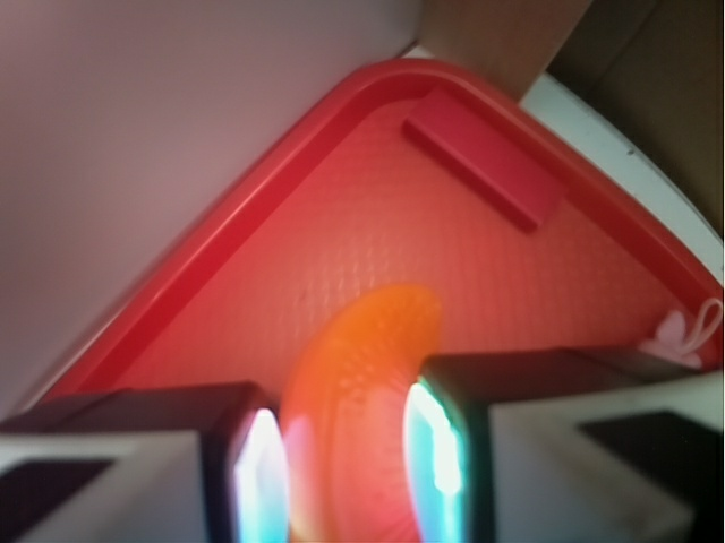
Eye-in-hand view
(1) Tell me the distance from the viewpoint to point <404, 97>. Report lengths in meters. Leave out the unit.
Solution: 0.226
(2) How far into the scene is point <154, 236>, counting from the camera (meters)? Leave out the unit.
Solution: 0.196
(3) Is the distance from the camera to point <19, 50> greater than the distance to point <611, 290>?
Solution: No
